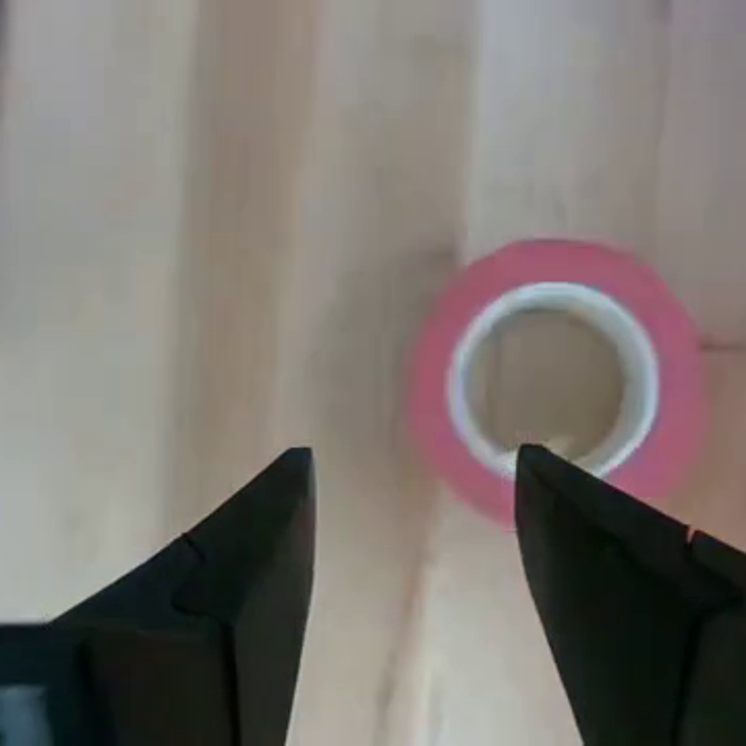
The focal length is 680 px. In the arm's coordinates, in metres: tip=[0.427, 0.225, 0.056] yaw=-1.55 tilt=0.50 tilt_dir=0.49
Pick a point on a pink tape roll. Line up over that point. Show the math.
Pink tape roll: at (556, 384)
Going straight down, the gripper lands at: (462, 472)
Offset right in the image ≈ 0.022 m
Offset up in the image ≈ 0.021 m
Image right, in the arm's axes = (cos(yaw), sin(yaw)) = (cos(-1.55), sin(-1.55)) = (0.021, -1.000)
Image up, in the arm's axes = (-sin(yaw), cos(yaw)) = (1.000, 0.021)
Move = offset right · image right + offset up · image up = 0.022 · (0.021, -1.000) + 0.021 · (1.000, 0.021) = (0.021, -0.022) m
Goal = tip + move = (0.427, 0.225) + (0.021, -0.022) = (0.448, 0.203) m
Length of the move = √(0.021² + (-0.022)²) = 0.030 m
Lined up to begin with (within 0.02 m)? 0.030 ≥ 0.02, so no
